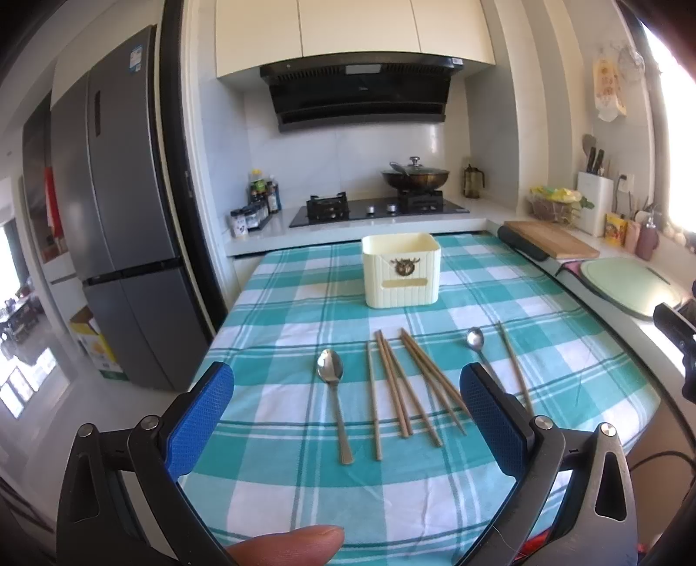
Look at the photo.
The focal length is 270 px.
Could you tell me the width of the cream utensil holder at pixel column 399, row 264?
About 158 millimetres
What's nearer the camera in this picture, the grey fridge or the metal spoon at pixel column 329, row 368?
The metal spoon
